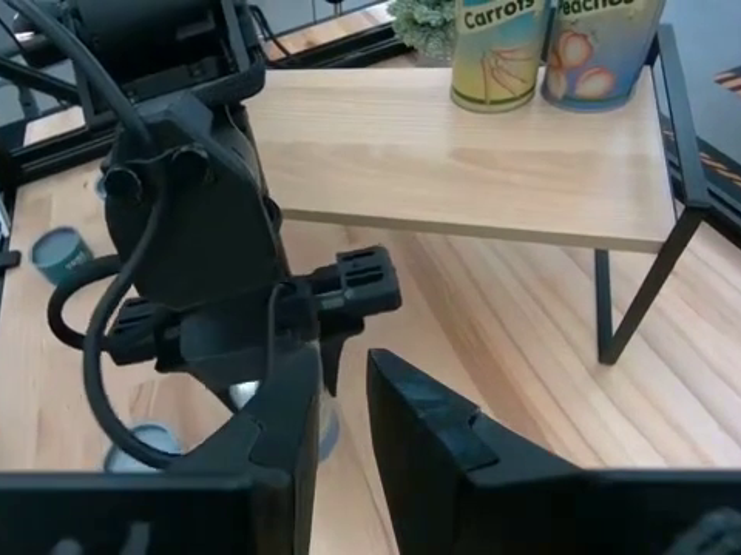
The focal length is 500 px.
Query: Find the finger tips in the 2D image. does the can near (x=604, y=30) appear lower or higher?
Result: The can near (x=604, y=30) is higher in the 2D image.
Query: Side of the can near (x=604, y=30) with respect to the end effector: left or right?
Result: Relative to my fingers, the can near (x=604, y=30) is on my right.
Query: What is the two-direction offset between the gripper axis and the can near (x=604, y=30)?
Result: Aligning the claw with the can near (x=604, y=30) in the tool frame takes 190 millimetres right and 96 millimetres up.
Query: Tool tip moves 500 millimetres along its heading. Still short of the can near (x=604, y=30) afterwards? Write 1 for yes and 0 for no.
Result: 0
